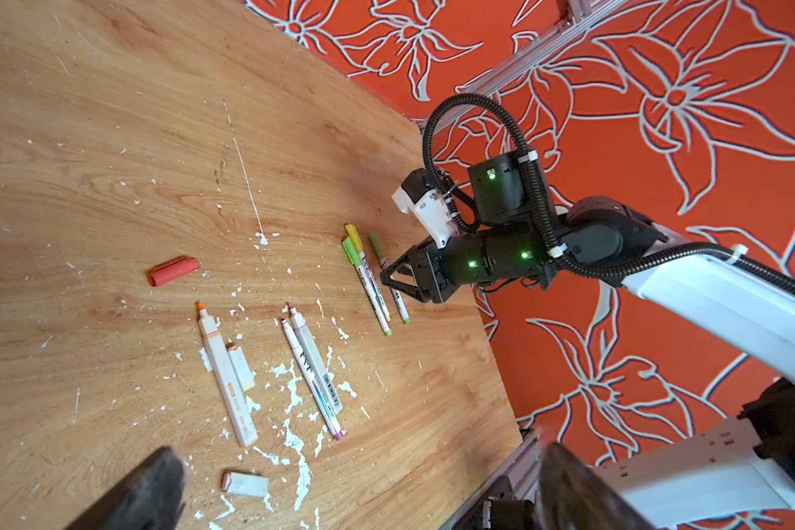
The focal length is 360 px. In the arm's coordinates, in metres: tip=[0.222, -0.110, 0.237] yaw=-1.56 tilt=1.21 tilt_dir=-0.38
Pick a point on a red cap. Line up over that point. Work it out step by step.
Red cap: at (178, 267)
Where the gripper would land: (87, 497)
Offset right in the image ~ 0.011 m
Offset up in the image ~ 0.158 m
Image right, in the arm's axes = (cos(yaw), sin(yaw)) = (cos(-1.56), sin(-1.56)) = (0.011, -1.000)
Image up, in the arm's axes = (-sin(yaw), cos(yaw)) = (1.000, 0.011)
Move = offset right * image right + offset up * image up = 0.011 * (0.011, -1.000) + 0.158 * (1.000, 0.011) = (0.158, -0.009) m
New position = tip + move = (0.222, -0.110) + (0.158, -0.009) = (0.380, -0.119) m
Distance to move = sqrt(0.158**2 + (-0.009)**2) = 0.158 m
Already lined up (within 0.02 m)? 0.158 >= 0.02, so no
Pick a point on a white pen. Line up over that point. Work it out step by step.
White pen: at (289, 333)
Where the gripper would land: (87, 497)
Offset right in the image ~ 0.138 m
Offset up in the image ~ 0.142 m
Image right, in the arm's axes = (cos(yaw), sin(yaw)) = (cos(-1.56), sin(-1.56)) = (0.011, -1.000)
Image up, in the arm's axes = (-sin(yaw), cos(yaw)) = (1.000, 0.011)
Move = offset right * image right + offset up * image up = 0.138 * (0.011, -1.000) + 0.142 * (1.000, 0.011) = (0.144, -0.136) m
New position = tip + move = (0.222, -0.110) + (0.144, -0.136) = (0.366, -0.246) m
Distance to move = sqrt(0.144**2 + (-0.136)**2) = 0.198 m
Already lined up (within 0.02 m)? 0.198 >= 0.02, so no
